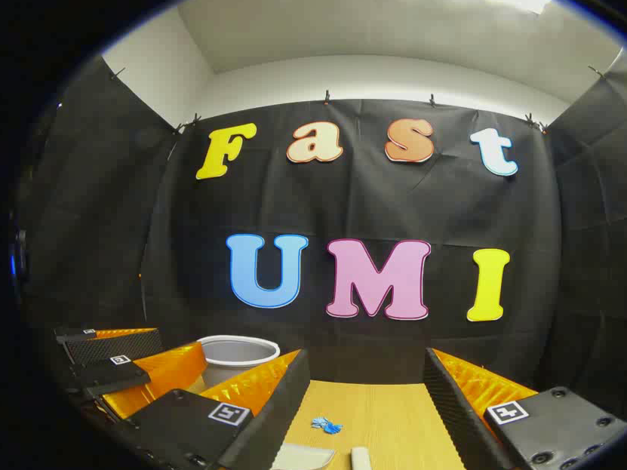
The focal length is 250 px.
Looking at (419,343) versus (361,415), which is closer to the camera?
(361,415)

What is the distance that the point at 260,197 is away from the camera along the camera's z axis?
0.893m

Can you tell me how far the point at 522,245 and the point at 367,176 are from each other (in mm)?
677

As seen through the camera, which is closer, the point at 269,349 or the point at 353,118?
the point at 269,349

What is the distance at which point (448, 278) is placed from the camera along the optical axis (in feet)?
2.290

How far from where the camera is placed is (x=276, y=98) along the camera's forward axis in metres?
1.097

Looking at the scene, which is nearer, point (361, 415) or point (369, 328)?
point (361, 415)

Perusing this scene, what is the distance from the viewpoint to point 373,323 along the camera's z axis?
2.373 ft

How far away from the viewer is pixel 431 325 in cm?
68.0

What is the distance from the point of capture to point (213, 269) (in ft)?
2.854

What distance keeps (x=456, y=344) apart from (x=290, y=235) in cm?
73.4

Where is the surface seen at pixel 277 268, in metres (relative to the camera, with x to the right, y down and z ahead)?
(-0.128, 0.128, 0.822)

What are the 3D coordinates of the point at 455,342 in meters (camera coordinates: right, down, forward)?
(0.476, 0.427, 0.648)

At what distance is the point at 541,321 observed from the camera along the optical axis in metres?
0.570

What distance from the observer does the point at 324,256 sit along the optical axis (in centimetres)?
80.0

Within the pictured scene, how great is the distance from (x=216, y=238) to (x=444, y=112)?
45.58 inches

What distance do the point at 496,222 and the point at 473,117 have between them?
0.606 m
